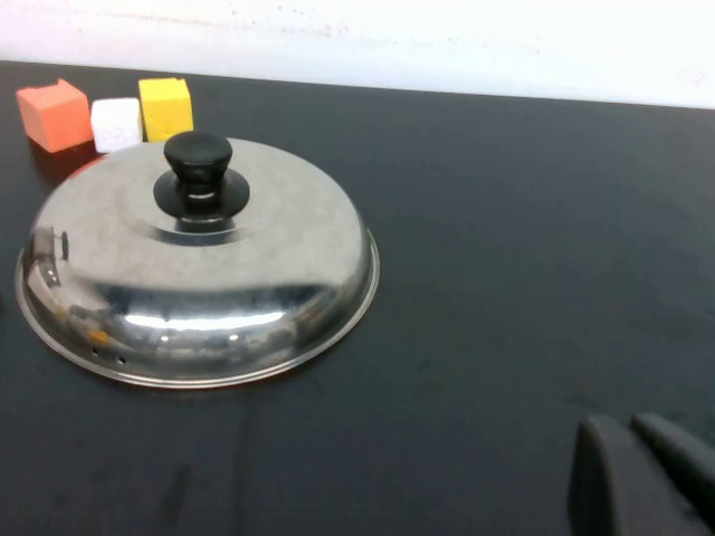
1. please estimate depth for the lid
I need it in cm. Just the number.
35.6
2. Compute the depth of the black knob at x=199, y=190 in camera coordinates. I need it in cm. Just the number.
38.2
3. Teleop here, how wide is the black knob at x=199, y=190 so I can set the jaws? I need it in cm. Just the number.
4.7
